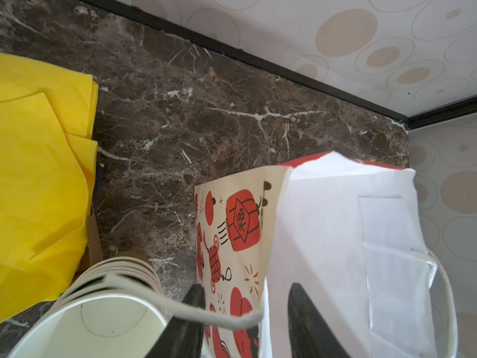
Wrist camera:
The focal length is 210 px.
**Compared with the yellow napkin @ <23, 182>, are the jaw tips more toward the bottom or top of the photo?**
Bottom.

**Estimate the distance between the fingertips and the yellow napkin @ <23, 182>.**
About 10.7 inches.

